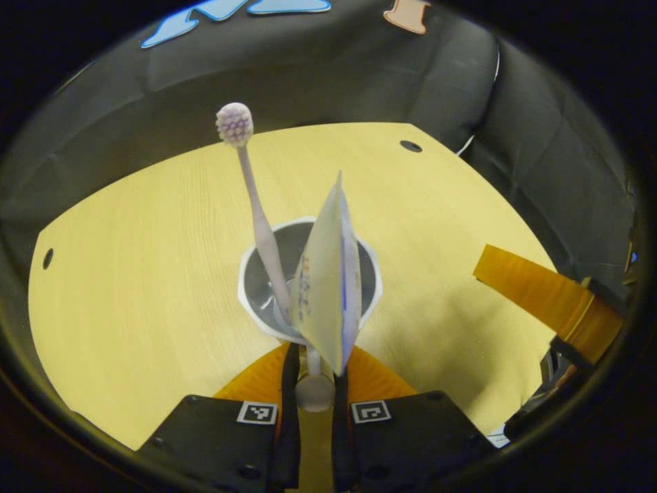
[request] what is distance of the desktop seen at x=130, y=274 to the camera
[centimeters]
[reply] 18.1
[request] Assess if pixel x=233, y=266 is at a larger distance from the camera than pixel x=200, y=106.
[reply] No.
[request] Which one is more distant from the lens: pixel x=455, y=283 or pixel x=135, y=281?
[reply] pixel x=455, y=283
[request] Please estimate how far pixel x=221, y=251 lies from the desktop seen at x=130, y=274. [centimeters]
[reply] 13.3
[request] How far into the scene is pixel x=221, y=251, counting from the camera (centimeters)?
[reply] 22.6
